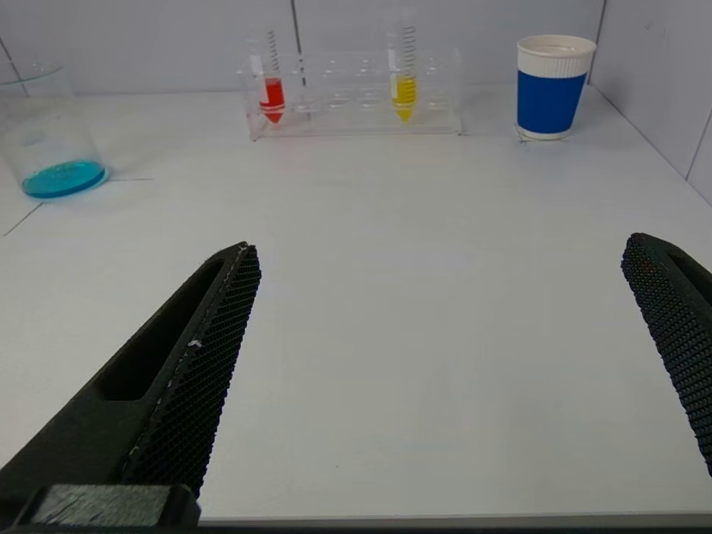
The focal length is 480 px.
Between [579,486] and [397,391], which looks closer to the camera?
[579,486]

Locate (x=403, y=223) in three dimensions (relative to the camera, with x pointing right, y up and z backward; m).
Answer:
(0.040, 0.036, -0.397)

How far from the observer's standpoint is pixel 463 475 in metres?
0.221

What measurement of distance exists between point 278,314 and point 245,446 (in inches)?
3.84

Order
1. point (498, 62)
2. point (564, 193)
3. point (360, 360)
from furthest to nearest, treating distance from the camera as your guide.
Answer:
point (498, 62)
point (564, 193)
point (360, 360)

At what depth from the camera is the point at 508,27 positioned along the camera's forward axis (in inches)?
24.39

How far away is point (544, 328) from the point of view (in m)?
0.291

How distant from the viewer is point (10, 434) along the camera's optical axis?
0.881 ft

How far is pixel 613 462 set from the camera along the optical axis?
21.7cm

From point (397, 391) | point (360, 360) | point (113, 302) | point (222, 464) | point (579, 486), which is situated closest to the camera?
point (579, 486)

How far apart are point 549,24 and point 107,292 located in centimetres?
60.0

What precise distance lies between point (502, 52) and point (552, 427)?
556 mm

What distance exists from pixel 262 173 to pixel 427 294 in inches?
9.60

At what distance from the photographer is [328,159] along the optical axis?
50.6cm

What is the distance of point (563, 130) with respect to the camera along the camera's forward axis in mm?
497

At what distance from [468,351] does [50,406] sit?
0.235m

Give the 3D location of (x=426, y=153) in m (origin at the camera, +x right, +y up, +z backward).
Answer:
(0.074, 0.118, -0.499)

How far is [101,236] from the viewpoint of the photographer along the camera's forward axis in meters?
0.420

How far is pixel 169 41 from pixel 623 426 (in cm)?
70.5

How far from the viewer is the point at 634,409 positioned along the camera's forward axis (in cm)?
23.8

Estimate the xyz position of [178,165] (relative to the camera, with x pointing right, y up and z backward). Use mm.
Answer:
(-181, 104, -519)

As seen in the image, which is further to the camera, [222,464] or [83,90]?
[83,90]

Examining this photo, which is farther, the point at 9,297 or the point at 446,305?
the point at 9,297
